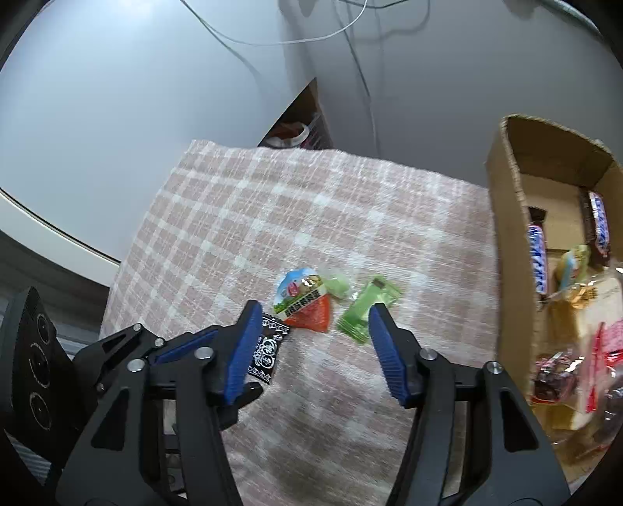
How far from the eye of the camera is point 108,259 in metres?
0.25

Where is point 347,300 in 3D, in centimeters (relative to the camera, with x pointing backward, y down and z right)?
(-16.0, 3.7, 2.4)

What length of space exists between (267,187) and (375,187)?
10.1cm

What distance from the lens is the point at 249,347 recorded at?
0.304ft

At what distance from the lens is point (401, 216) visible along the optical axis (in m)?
0.17

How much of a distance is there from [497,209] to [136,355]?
0.27 metres

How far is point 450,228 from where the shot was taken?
0.515 feet

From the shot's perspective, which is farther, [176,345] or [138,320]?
[138,320]

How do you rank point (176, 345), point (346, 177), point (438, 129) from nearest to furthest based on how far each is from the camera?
point (176, 345)
point (346, 177)
point (438, 129)

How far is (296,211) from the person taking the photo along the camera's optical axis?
0.20 m

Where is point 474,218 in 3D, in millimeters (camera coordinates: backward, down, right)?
(-153, -21, 123)

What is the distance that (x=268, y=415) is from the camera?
0.462ft

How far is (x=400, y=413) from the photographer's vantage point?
11.9 cm

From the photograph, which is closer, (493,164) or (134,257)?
(493,164)

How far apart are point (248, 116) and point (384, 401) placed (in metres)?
0.47

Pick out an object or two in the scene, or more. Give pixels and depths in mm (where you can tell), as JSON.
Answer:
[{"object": "open cardboard box", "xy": [510, 241], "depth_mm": 110}, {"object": "green packet", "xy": [366, 310]}, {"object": "heart-shaped packet", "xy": [306, 298], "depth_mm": 151}, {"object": "black packet", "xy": [269, 350], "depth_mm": 154}]

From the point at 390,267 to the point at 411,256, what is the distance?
1.7cm

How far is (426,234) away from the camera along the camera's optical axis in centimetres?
16.1
